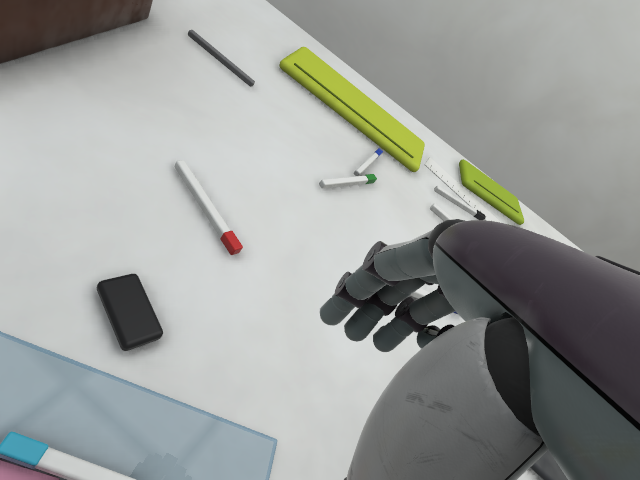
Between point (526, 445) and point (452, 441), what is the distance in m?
0.013

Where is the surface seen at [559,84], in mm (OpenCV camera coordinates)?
(821, -533, 1365)

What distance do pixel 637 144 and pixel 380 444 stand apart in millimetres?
1772

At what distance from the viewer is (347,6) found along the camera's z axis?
4.579 ft

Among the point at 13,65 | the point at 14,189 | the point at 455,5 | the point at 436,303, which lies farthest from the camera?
the point at 455,5

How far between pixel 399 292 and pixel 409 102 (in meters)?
1.476

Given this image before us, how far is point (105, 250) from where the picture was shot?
1.260ft

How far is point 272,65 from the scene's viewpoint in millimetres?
795

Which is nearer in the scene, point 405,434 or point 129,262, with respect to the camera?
point 405,434

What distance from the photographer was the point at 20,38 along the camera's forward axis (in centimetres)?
44.5

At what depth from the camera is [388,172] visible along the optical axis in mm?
793

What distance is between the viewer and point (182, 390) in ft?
1.139

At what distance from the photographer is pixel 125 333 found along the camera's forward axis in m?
0.336

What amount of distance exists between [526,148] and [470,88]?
32.3 cm

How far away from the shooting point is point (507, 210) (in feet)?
3.196

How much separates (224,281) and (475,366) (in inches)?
15.15

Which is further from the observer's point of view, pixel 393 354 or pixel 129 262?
pixel 393 354

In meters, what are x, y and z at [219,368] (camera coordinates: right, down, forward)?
(-0.095, 0.121, 0.376)

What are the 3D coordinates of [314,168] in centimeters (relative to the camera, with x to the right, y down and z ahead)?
(-0.9, -11.8, 66.0)

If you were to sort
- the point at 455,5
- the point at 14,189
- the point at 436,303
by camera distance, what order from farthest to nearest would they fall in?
1. the point at 455,5
2. the point at 14,189
3. the point at 436,303

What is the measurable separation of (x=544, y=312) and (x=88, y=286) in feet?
1.239

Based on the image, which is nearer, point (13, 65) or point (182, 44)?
point (13, 65)

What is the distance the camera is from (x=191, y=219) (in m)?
0.462
